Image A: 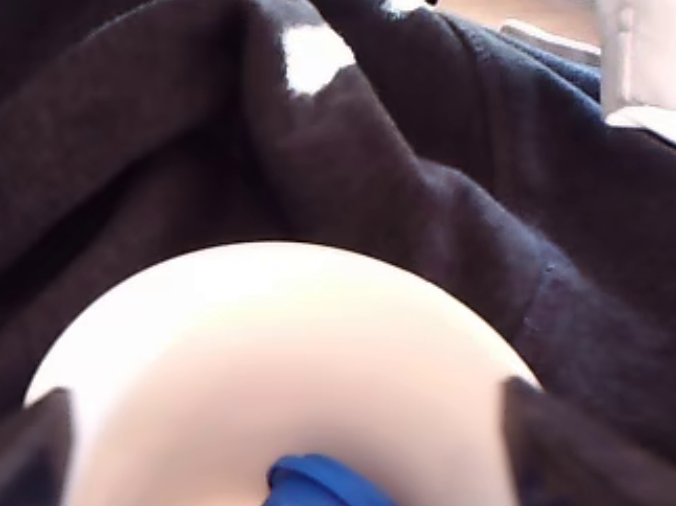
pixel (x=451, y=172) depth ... 265 millimeters
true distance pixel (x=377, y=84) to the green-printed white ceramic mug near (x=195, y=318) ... 144 millimeters
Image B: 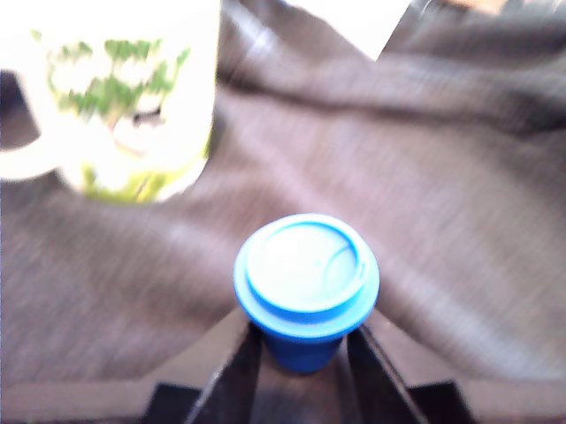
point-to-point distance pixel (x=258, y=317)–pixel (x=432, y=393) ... 34 millimeters
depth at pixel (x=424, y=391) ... 67 millimeters
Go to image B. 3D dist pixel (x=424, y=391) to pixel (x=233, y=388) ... 46 millimeters
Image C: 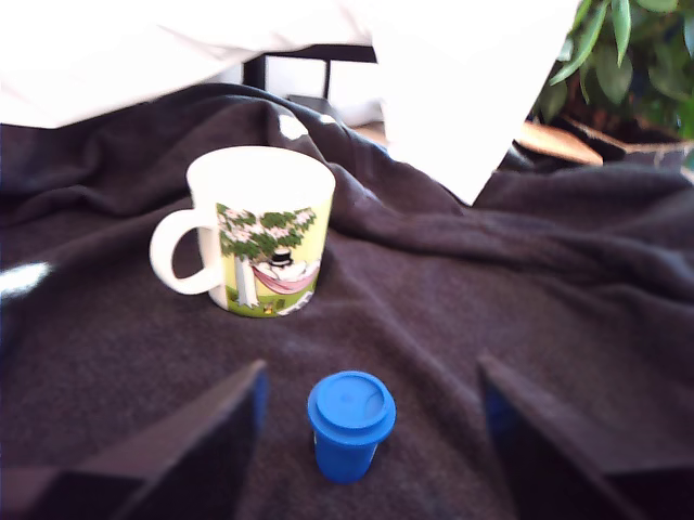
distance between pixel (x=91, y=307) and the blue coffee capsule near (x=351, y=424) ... 184 millimeters
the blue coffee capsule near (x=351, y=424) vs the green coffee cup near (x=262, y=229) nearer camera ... the blue coffee capsule
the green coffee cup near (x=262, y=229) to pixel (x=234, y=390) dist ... 153 millimeters
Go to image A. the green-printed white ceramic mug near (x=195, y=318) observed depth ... 162 millimeters
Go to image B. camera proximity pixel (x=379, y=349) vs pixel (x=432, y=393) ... pixel (x=432, y=393)
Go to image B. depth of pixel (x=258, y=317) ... 80 millimeters
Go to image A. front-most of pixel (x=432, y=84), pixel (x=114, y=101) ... pixel (x=114, y=101)
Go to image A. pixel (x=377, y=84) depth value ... 286 millimeters
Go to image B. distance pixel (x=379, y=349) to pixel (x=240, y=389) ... 36 millimeters
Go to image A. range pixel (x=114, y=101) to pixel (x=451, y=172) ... 94 millimeters
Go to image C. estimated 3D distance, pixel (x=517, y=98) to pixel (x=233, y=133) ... 251 millimeters
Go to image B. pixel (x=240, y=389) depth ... 100 millimeters
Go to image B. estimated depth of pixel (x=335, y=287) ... 82 millimeters
